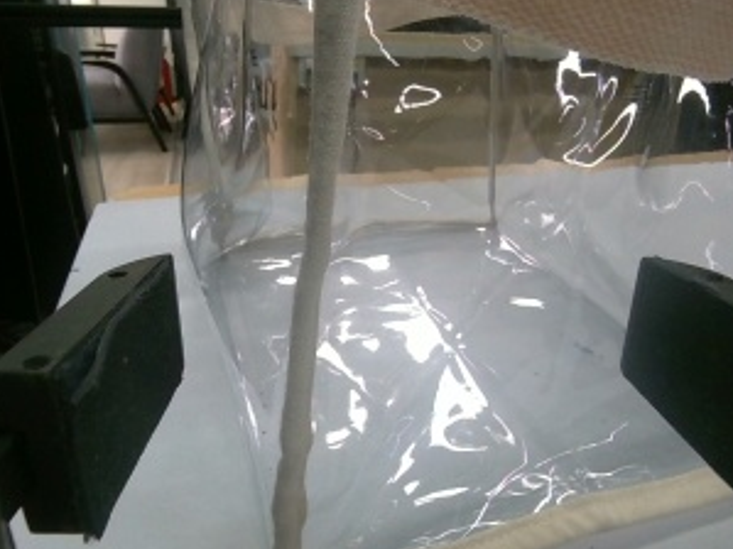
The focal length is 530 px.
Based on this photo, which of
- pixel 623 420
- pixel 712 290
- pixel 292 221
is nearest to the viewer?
pixel 712 290

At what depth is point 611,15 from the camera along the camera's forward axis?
4.88 inches

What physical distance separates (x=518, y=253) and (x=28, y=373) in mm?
331

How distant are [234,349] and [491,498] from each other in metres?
0.129

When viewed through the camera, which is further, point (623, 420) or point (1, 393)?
point (623, 420)

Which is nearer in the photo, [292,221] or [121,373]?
[121,373]

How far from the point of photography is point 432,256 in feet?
1.127

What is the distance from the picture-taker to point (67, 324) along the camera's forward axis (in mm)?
70

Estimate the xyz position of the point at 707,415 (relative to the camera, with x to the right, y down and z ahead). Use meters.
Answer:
(0.054, 0.022, 0.086)

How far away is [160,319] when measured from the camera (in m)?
0.088

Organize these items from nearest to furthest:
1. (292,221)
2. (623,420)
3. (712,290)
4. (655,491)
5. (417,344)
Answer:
1. (712,290)
2. (655,491)
3. (623,420)
4. (417,344)
5. (292,221)

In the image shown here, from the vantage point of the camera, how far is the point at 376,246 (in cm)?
35.1

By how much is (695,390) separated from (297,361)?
7.5cm

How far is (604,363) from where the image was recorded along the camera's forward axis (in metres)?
0.248

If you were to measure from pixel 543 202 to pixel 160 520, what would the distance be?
0.395 m

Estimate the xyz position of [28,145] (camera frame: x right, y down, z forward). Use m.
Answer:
(-0.697, -0.265, 1.058)

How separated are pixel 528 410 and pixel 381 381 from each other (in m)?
0.061

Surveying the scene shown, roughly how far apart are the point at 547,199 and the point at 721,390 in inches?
16.06

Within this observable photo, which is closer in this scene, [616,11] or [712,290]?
[712,290]

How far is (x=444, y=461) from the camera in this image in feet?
0.629

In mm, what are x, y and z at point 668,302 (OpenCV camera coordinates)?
(53, 5, 95)

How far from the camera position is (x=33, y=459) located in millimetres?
63

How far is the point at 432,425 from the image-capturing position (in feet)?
0.678
